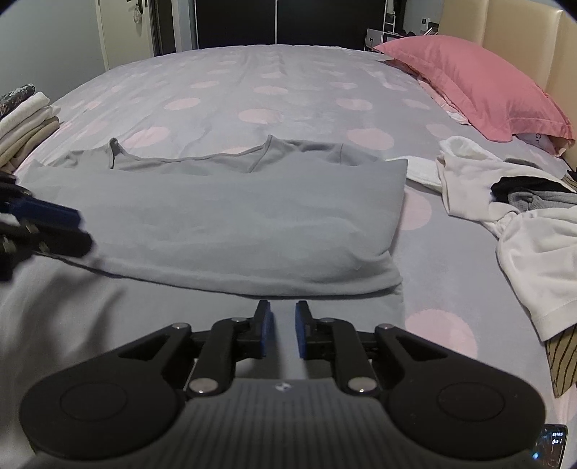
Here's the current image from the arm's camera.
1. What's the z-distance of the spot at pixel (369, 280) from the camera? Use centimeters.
17.0 cm.
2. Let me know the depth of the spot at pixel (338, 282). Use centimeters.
17.1 cm.
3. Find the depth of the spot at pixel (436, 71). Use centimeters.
59.7 cm.
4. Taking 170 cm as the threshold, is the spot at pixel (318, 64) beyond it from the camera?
No.
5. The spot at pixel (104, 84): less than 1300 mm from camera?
Yes.
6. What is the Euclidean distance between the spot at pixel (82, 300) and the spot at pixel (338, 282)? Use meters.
0.189 m.
